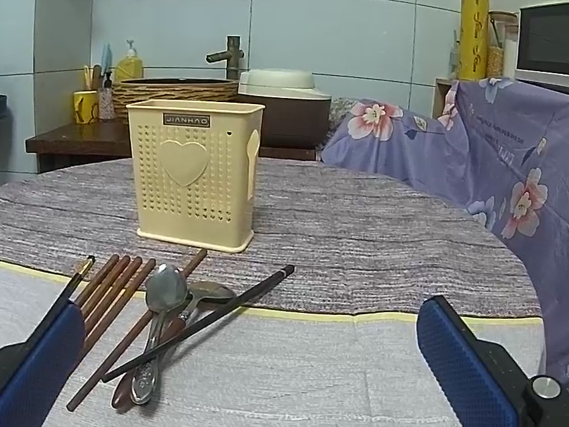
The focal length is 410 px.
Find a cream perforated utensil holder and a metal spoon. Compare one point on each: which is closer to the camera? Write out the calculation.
Cream perforated utensil holder: at (195, 151), depth ~ 42.8 cm
Metal spoon: at (202, 290), depth ~ 36.3 cm
Depths: 36.3 < 42.8
Answer: metal spoon
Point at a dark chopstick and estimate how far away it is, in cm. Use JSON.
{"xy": [281, 275], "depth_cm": 39.5}
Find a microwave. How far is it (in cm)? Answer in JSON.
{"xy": [564, 33], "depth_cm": 75.9}
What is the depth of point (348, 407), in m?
0.234
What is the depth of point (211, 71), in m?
1.432
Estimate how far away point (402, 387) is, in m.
0.248
